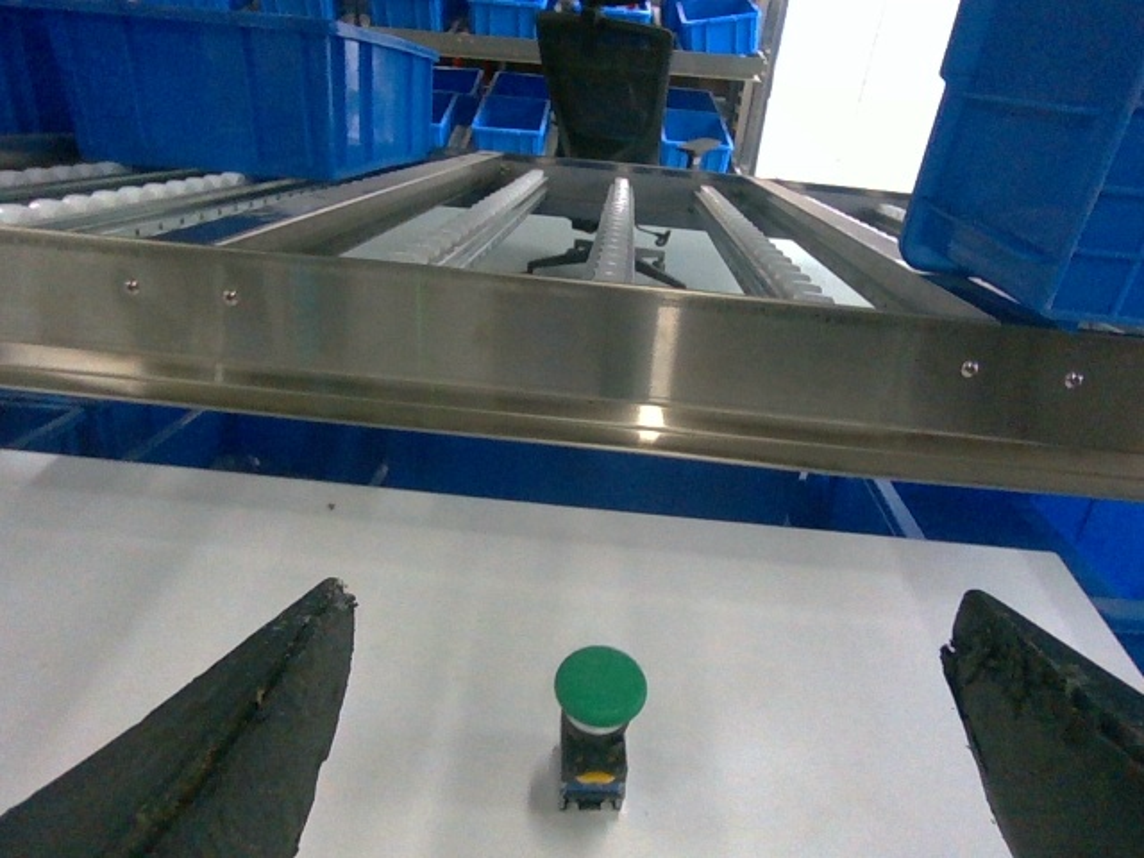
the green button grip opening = 0.037 m
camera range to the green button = 0.294 m
